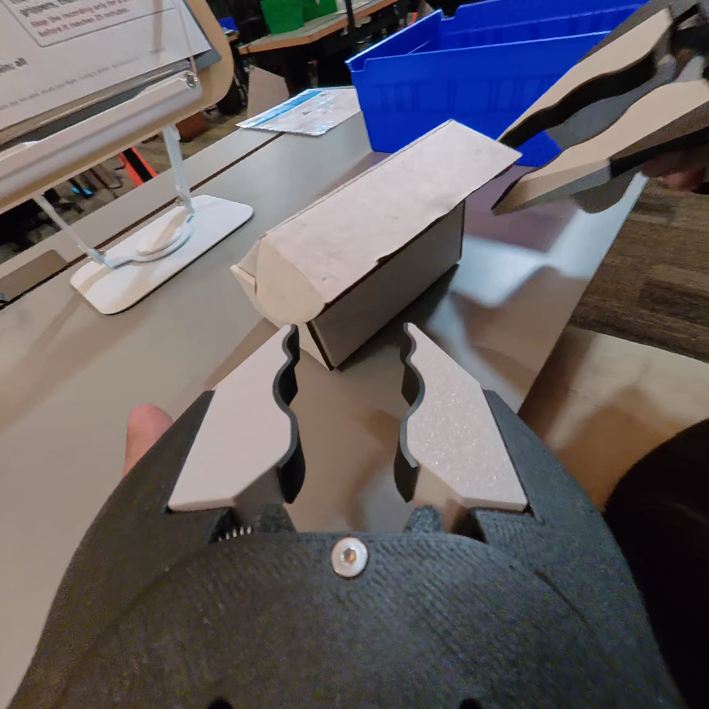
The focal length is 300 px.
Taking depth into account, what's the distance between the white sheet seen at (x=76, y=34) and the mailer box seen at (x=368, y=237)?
distance from the white sheet seen at (x=76, y=34) to the mailer box seen at (x=368, y=237) is roughly 0.316 m
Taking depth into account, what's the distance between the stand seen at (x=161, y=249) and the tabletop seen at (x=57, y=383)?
distance from the stand seen at (x=161, y=249) to the tabletop seen at (x=57, y=383) is roughly 0.194 m
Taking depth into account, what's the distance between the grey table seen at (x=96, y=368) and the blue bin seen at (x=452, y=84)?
distance from the grey table seen at (x=96, y=368) to the blue bin seen at (x=452, y=84) is roughly 0.459 m
